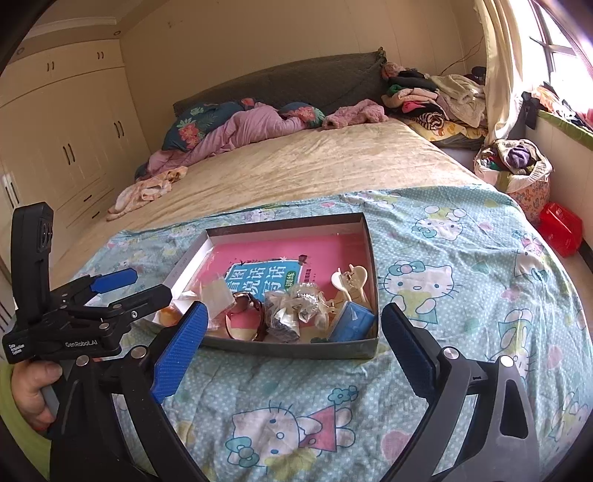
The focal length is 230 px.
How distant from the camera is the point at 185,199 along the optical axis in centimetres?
76.5

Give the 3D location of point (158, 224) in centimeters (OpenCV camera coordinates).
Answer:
(-43.8, -6.2, 63.6)

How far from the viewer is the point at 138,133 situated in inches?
85.13

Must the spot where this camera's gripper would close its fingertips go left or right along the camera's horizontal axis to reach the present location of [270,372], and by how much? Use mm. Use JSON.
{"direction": "left", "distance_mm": 27}

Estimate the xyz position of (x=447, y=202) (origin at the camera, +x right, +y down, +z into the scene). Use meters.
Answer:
(0.310, -0.082, 0.381)

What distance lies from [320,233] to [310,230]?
0.056 ft

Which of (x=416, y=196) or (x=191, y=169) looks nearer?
(x=416, y=196)

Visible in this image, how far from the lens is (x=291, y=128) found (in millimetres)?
1393

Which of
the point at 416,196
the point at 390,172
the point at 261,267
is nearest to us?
the point at 261,267

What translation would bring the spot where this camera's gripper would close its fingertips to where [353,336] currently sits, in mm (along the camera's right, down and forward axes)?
(53, 49, 65)

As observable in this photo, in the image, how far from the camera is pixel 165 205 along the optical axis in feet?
2.584

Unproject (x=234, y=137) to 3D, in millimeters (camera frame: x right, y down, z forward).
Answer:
(-413, -734, 1419)

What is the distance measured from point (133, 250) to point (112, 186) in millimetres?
2177

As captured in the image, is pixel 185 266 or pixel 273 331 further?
pixel 185 266

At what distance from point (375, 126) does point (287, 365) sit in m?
1.305

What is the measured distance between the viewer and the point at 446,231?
1.049 ft

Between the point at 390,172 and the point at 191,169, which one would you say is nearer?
the point at 390,172

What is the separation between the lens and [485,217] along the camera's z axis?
31.4cm

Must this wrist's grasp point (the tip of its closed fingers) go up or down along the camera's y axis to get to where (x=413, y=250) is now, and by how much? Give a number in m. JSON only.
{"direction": "up", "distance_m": 0.027}

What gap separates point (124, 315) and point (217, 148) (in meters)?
1.564

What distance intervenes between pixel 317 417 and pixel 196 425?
13.0 centimetres

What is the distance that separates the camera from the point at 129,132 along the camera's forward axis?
200.8 centimetres

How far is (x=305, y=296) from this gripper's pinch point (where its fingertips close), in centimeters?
9.7

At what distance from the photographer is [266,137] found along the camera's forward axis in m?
1.411

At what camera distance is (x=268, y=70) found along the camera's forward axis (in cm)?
168.8

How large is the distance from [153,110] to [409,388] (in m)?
3.162

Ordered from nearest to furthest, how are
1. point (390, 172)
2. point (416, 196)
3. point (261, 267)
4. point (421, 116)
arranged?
point (261, 267), point (416, 196), point (390, 172), point (421, 116)
